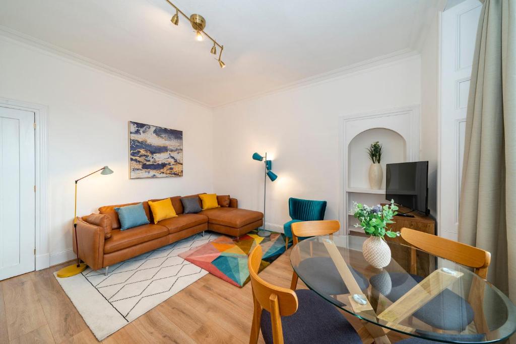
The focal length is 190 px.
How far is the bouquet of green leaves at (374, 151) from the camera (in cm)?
318.9
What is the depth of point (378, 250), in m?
1.301
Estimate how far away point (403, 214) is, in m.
2.276
